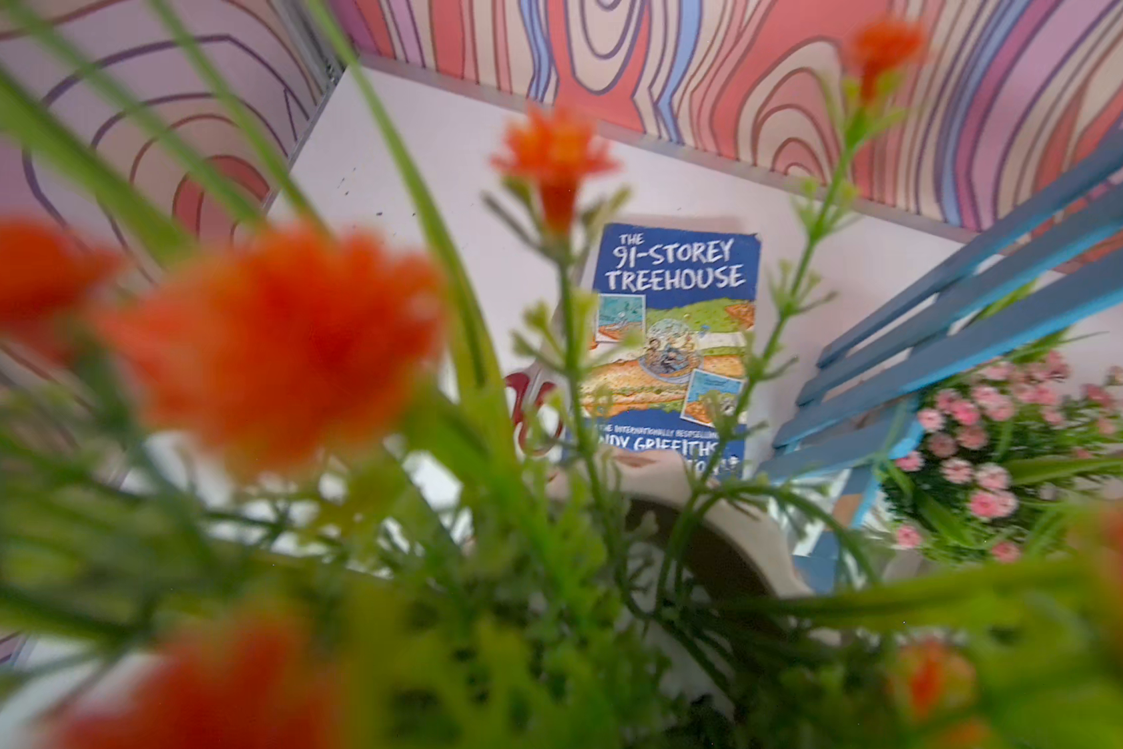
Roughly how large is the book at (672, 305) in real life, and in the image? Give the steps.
Real size ≈ 17.4 cm
Endpoints: (658, 448), (680, 228)
Size in pixels = √((680 − 658)² + (448 − 228)²) = 221 px
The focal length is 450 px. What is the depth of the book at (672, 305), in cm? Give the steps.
Depth = focal length × real size / size in pixels = 450 × 17.4 / 221 = 35.4 cm
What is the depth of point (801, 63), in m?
0.368
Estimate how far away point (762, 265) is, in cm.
40.6
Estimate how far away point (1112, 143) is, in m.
0.176
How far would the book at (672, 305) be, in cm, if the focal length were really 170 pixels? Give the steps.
Depth = focal length × real size / size in pixels = 170 × 17.4 / 221 = 13.4 cm
